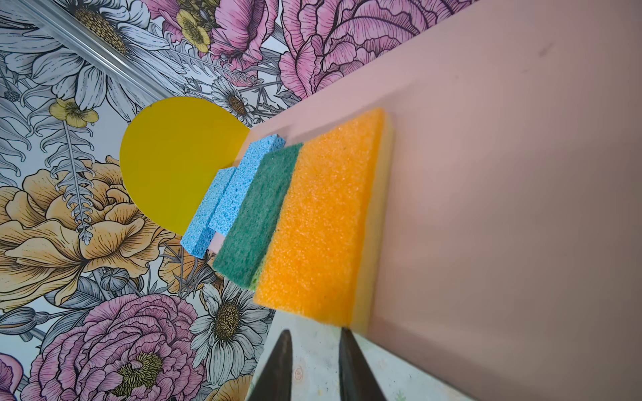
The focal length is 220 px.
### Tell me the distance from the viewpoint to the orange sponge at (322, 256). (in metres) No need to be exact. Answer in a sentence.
Looking through the camera, the orange sponge at (322, 256) is about 0.11 metres away.

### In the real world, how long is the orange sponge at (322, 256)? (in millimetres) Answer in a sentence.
Physically, the orange sponge at (322, 256) is about 112 millimetres in length.

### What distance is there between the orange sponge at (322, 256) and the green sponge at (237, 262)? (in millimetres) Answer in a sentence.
The estimated distance from the green sponge at (237, 262) to the orange sponge at (322, 256) is 90 millimetres.

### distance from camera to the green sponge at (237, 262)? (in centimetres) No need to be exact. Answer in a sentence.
From the lens, the green sponge at (237, 262) is about 18 centimetres away.

